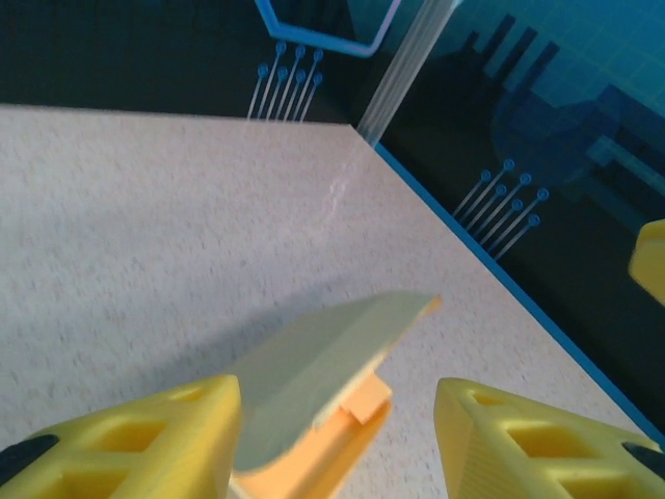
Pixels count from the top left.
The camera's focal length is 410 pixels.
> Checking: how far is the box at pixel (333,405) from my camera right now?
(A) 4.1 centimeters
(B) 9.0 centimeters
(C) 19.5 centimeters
C
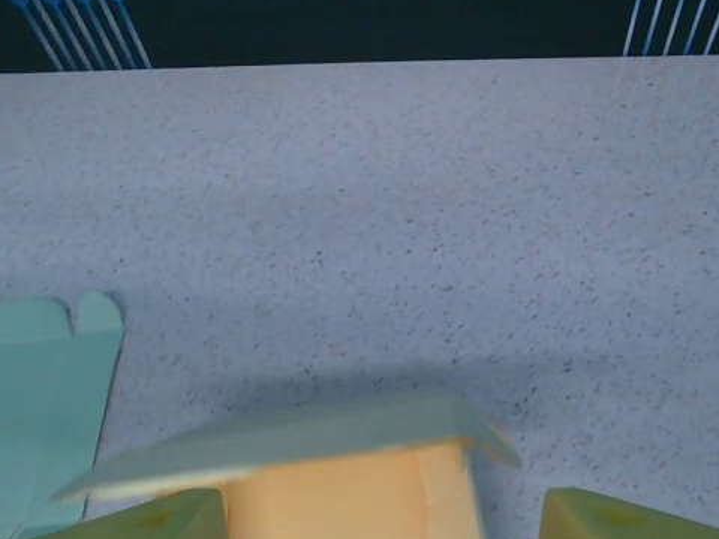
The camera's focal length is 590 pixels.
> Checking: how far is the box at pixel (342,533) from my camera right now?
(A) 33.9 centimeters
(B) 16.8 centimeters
A
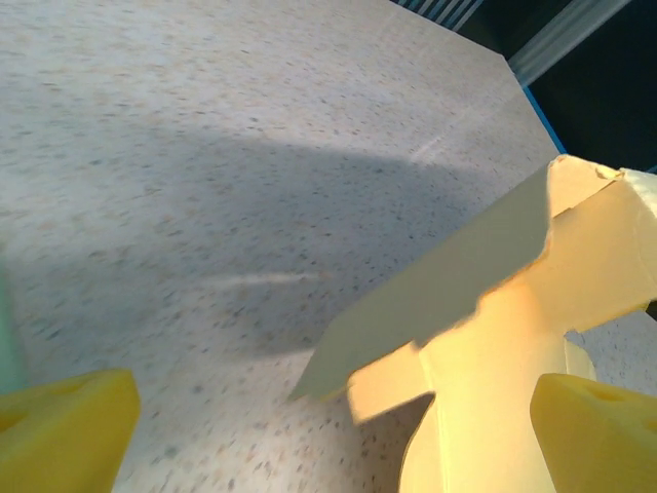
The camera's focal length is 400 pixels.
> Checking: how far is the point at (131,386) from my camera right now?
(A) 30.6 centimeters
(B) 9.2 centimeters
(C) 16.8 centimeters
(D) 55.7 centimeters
B
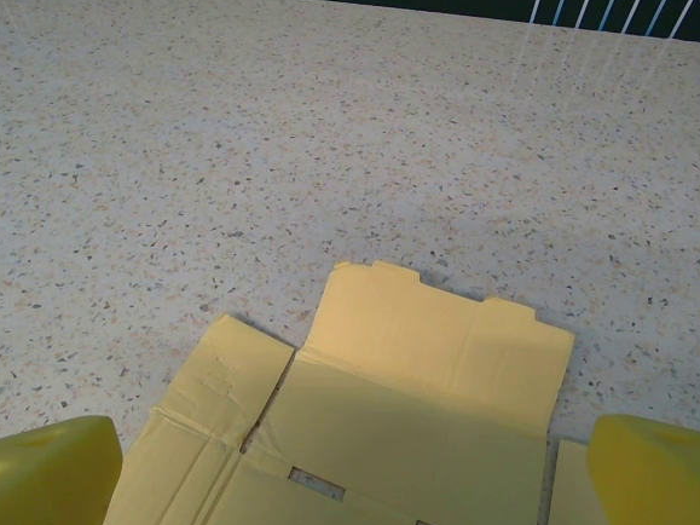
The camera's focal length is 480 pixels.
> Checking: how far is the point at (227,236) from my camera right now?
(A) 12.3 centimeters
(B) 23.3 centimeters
B
